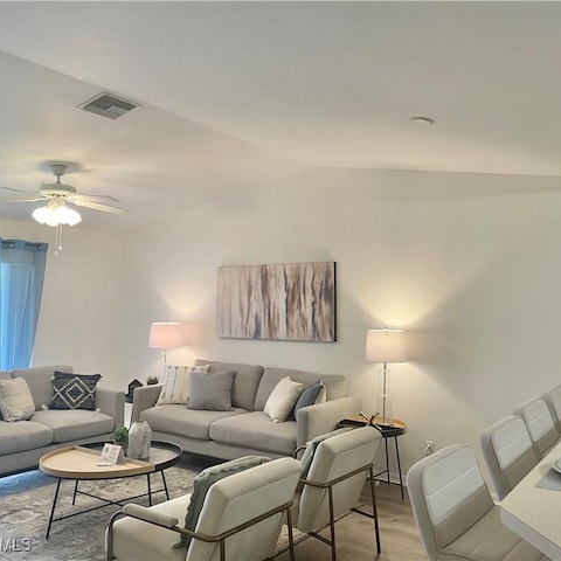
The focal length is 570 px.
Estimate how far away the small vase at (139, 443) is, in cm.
391.4
